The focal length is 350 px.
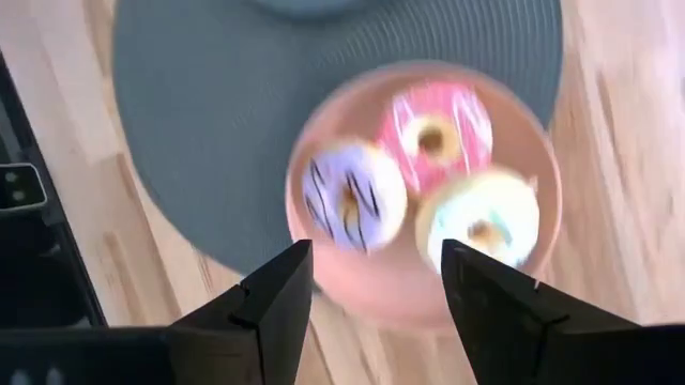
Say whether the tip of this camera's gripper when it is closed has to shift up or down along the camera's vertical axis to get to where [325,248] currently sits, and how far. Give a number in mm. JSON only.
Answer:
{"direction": "down", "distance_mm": 26}

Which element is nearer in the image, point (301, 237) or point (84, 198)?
point (301, 237)

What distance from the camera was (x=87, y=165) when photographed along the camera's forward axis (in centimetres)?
34.4

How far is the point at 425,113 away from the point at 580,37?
0.128 metres

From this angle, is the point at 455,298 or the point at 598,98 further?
the point at 598,98

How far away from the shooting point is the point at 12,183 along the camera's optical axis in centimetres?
32.5

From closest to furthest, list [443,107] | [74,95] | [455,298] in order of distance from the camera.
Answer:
[455,298] → [443,107] → [74,95]

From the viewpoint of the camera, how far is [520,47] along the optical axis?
25.5 cm

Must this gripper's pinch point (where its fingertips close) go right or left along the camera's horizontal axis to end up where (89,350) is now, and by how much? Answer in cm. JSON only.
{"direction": "left", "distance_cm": 3.7}

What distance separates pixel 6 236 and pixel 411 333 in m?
0.396

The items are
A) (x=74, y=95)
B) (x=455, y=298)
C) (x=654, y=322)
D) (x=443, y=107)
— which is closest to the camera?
(x=455, y=298)

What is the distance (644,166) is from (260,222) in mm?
308

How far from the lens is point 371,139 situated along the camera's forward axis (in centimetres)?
25.7

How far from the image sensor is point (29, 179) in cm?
33.7

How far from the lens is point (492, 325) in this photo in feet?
0.246

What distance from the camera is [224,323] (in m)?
0.058

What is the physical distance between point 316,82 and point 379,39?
0.196ft

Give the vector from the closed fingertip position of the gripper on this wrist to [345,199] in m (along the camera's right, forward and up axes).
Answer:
(-0.012, 0.139, 0.015)

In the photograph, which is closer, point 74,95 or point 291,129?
point 291,129

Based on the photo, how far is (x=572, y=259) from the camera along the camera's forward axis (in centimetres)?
27.5

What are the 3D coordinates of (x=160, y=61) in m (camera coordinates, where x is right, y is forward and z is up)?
(-0.168, 0.309, 0.119)

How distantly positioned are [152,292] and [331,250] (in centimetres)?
20.8

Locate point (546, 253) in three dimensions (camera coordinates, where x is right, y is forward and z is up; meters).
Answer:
(0.149, 0.260, -0.045)

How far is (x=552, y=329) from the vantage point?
57 millimetres

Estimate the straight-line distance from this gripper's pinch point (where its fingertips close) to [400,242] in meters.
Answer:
0.169

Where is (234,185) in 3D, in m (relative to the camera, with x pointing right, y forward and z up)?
(-0.102, 0.315, 0.008)

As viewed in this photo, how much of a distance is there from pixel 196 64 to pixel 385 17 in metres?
0.167
